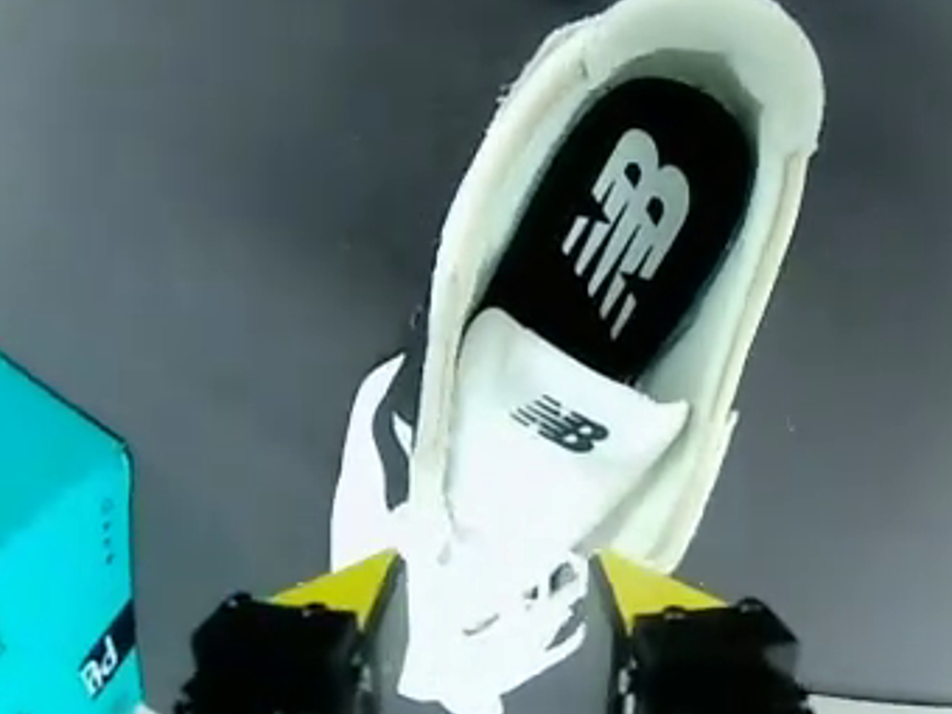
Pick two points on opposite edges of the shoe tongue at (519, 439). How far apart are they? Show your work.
Physical size ≈ 5.0 cm
Endpoints: (455, 408), (628, 494)
Size in the image = √((628 − 455)² + (494 − 408)²) = 193 px
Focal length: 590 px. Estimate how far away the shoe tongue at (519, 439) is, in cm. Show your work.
Depth = focal length × physical size / size in the image = 590 × 5.0 / 193 = 15.3 cm
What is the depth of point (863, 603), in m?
0.249
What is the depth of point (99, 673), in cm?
28.5
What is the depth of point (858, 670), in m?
0.263
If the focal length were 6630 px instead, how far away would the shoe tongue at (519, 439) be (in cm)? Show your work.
Depth = focal length × physical size / size in the image = 6630 × 5.0 / 193 = 171.8 cm
